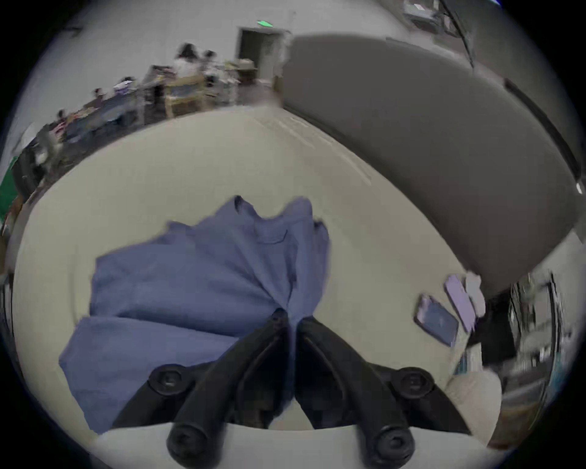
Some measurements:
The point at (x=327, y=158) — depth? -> 55.5 cm
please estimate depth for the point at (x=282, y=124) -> 70.1 cm
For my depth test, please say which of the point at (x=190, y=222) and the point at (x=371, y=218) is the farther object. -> the point at (x=371, y=218)
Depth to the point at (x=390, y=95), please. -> 37.2 cm
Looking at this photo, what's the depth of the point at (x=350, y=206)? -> 42.3 cm
